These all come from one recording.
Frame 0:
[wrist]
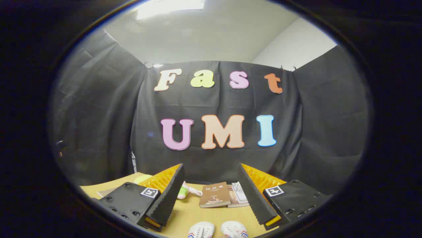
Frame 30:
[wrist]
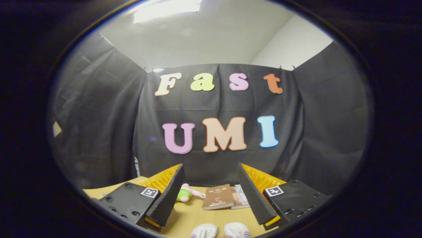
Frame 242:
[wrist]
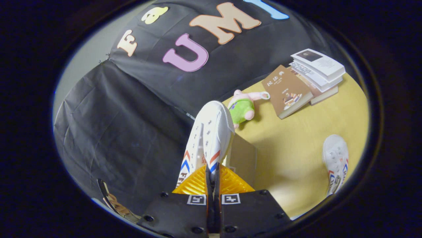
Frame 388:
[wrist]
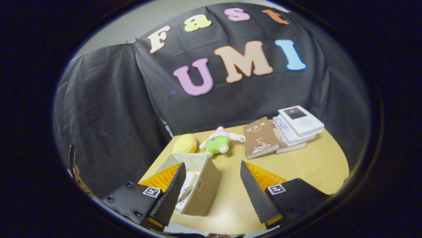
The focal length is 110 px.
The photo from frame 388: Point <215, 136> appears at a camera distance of 58.1 centimeters.
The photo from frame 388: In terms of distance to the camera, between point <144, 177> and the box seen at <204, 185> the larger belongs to point <144, 177>.
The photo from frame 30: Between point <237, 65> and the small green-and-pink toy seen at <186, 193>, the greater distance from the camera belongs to point <237, 65>.
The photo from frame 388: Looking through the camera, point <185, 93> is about 89.7 centimeters away.
